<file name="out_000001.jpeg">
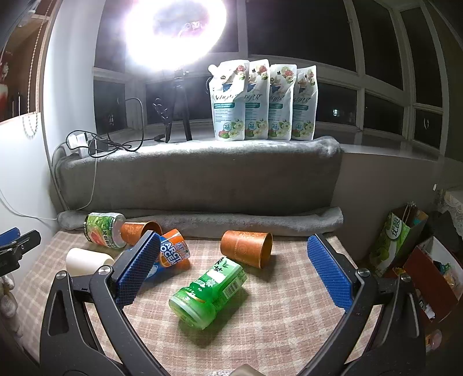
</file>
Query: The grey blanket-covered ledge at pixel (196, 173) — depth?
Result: Roughly 36.5 centimetres.
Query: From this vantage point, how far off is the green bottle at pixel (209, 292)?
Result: Roughly 19.8 centimetres.
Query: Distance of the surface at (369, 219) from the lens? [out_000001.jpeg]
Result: Roughly 42.7 centimetres.
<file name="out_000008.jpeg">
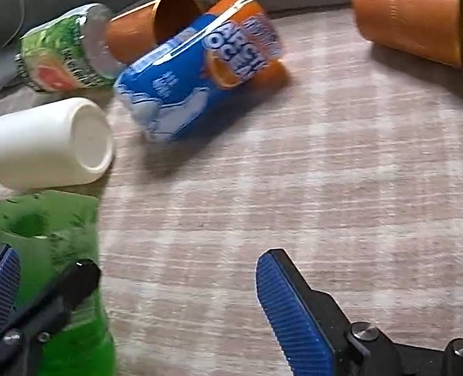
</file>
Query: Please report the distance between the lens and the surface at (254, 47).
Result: Roughly 25.5 centimetres.
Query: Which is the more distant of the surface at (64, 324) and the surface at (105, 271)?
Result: The surface at (105, 271).
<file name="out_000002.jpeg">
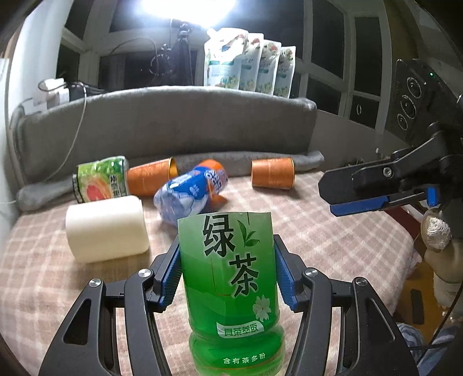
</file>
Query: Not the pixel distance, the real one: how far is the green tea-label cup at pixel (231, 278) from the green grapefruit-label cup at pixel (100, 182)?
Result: Roughly 24.2 centimetres.
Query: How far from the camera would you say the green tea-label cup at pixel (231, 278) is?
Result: Roughly 7.7 centimetres.
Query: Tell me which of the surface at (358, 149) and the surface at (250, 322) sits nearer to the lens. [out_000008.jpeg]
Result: The surface at (250, 322).
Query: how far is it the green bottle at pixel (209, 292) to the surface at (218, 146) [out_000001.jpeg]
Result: Roughly 26.8 centimetres.
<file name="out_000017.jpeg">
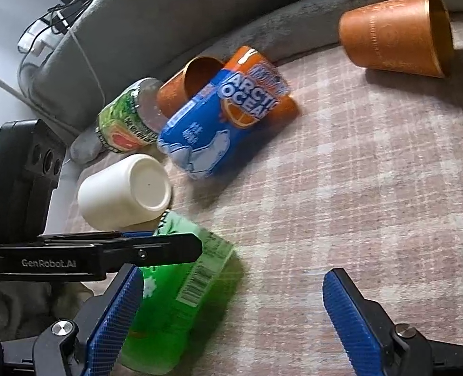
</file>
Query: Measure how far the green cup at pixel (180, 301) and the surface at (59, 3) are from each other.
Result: Roughly 79.5 centimetres.
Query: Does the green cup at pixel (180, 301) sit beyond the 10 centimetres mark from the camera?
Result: Yes.
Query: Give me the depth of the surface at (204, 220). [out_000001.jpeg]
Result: Roughly 36.9 centimetres.
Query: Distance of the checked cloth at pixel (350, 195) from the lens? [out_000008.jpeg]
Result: Roughly 22.1 centimetres.
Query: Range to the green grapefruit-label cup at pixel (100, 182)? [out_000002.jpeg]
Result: Roughly 21.4 centimetres.
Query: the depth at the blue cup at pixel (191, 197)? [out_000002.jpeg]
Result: Roughly 22.1 centimetres.
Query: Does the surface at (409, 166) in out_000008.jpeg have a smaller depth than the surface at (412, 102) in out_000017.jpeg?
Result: No.
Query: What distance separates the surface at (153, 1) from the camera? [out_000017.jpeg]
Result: Roughly 28.8 centimetres.
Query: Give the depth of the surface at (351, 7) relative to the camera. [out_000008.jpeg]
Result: Roughly 29.4 centimetres.
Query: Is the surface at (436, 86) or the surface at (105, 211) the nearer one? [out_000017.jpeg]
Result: The surface at (436, 86).
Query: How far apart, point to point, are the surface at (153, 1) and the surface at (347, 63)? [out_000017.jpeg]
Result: Roughly 23.1 centimetres.
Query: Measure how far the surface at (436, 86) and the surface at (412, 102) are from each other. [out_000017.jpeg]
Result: Roughly 2.6 centimetres.
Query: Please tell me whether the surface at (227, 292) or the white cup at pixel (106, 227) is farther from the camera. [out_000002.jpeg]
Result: The white cup at pixel (106, 227).
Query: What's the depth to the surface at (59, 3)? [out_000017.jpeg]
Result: Roughly 55.2 centimetres.
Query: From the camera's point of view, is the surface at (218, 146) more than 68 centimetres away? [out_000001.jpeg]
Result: No.
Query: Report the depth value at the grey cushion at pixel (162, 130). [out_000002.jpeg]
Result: Roughly 32.6 centimetres.
